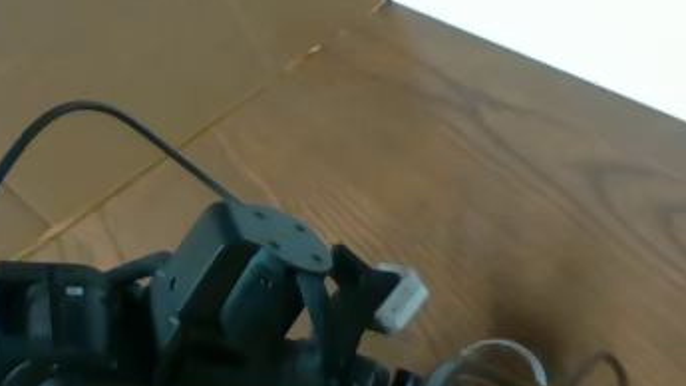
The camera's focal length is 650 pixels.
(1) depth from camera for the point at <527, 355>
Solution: 51.0cm
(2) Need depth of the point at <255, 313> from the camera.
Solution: 32.6cm
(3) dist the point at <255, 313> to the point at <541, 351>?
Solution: 28.7cm
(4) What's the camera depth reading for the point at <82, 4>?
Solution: 84.8cm
